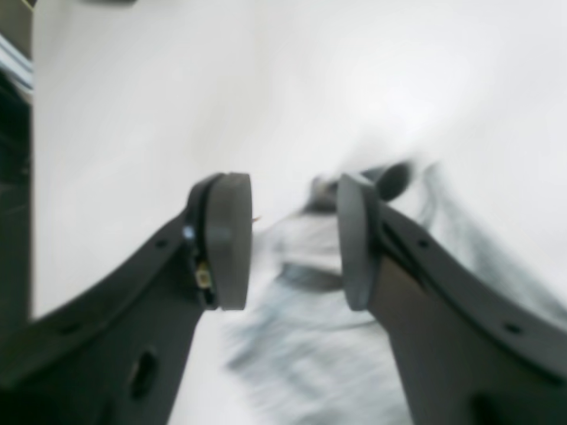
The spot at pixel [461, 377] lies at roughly 5.9 cm from the camera.
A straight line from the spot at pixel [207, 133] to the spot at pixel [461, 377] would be 28.8 cm long.
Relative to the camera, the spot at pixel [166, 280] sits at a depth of 7.7 cm.
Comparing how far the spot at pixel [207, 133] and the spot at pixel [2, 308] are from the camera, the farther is the spot at pixel [2, 308].
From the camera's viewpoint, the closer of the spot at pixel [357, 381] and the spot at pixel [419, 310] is the spot at pixel [419, 310].
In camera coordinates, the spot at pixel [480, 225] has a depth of 23.2 cm.
